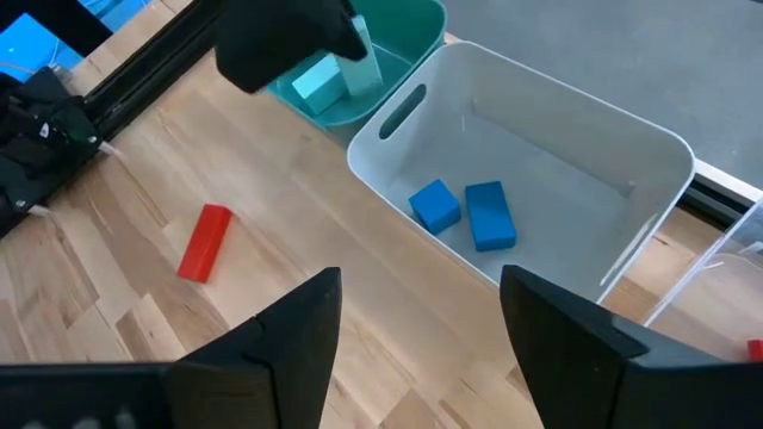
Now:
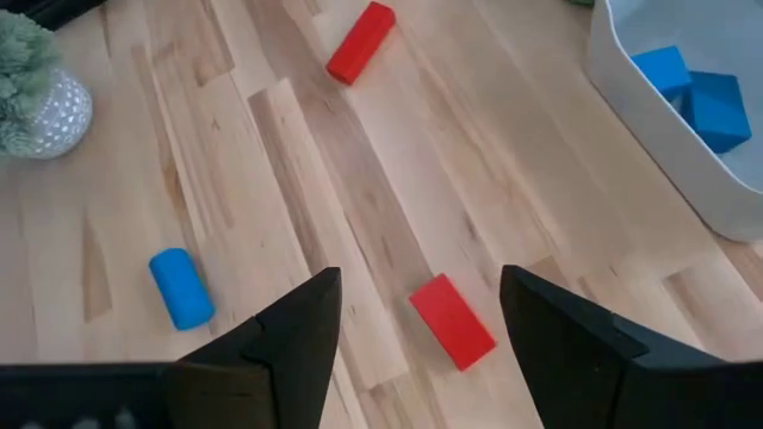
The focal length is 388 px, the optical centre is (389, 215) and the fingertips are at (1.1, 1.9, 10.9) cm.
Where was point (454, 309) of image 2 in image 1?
out of view
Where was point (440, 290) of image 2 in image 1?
out of view
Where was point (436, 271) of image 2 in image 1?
out of view
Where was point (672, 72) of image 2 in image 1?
[442, 201]
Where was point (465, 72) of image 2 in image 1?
[295, 237]
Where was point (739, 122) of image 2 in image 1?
[507, 225]
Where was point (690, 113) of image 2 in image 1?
[472, 226]
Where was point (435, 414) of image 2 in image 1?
out of view
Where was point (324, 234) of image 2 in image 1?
out of view
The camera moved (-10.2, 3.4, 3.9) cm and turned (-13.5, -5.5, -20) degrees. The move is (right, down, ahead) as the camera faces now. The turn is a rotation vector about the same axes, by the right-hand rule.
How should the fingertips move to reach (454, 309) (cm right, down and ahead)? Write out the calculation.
Match in image 1: out of view, so can't triangulate
Depth ≈ 26.6 cm
Right of the camera = (x - centre x) × depth / focal length = (454 - 389) × 26.6 / 388 = 4.5 cm
Down from the camera = (y - centre y) × depth / focal length = (309 - 215) × 26.6 / 388 = 6.4 cm
From the fingertips = (right, down, depth) - fingertips = (4.5, 6.4, 26.6) - (1.1, 1.9, 10.9) = (3.4, 4.5, 15.7) cm
Is that point where the fingertips would close? no
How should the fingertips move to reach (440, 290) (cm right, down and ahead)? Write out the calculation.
Match in image 1: out of view, so can't triangulate
Depth ≈ 27.2 cm
Right of the camera = (x - centre x) × depth / focal length = (440 - 389) × 27.2 / 388 = 3.6 cm
Down from the camera = (y - centre y) × depth / focal length = (290 - 215) × 27.2 / 388 = 5.3 cm
From the fingertips = (right, down, depth) - fingertips = (3.6, 5.3, 27.2) - (1.1, 1.9, 10.9) = (2.5, 3.4, 16.3) cm
Is that point where the fingertips would close? no
